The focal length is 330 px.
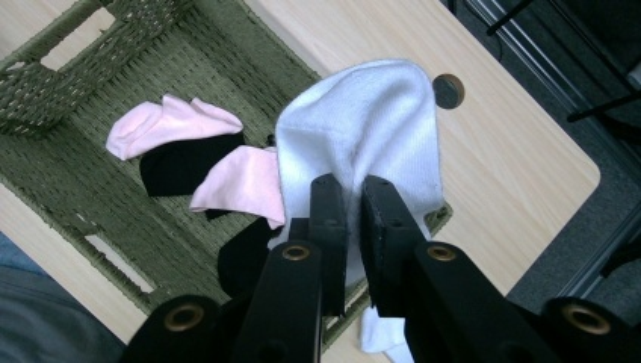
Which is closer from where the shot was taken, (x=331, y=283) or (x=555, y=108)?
(x=331, y=283)

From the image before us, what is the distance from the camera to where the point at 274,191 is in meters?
0.392

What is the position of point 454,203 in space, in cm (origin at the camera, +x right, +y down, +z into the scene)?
(18.0, 3.0, 44.0)

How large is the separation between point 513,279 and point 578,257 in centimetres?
100.8

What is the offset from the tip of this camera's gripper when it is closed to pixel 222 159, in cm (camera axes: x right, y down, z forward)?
(-12.1, -3.2, 26.7)

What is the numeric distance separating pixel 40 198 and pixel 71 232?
0.042 metres

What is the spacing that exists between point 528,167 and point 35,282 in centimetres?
66.7

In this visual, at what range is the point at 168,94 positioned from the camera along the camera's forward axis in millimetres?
373

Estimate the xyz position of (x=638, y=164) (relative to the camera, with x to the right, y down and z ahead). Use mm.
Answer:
(1184, -64, 1214)

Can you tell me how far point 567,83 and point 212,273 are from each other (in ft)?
4.482

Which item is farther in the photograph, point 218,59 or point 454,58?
point 454,58

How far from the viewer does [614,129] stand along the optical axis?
46.53 inches

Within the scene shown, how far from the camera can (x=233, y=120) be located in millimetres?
402

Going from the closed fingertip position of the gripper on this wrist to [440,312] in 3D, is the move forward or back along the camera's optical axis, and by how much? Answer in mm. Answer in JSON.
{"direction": "back", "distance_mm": 55}

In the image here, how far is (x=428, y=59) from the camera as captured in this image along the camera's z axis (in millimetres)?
444

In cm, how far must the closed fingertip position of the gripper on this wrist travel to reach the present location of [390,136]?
2.7

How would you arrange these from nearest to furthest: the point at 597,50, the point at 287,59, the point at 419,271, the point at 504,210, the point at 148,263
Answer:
the point at 419,271, the point at 287,59, the point at 148,263, the point at 504,210, the point at 597,50

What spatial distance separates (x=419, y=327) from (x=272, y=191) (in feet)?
1.086

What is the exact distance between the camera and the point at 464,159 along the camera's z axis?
0.444 metres

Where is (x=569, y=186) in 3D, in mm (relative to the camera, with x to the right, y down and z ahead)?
(352, 8, 461)

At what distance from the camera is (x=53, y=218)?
0.922 feet

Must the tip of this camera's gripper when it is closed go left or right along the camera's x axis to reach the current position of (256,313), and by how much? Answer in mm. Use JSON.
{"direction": "left", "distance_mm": 19}

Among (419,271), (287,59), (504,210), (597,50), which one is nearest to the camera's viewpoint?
(419,271)

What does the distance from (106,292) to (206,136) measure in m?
0.222

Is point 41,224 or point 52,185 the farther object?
point 41,224

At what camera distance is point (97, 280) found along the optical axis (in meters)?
0.389

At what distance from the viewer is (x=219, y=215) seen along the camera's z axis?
0.398 meters
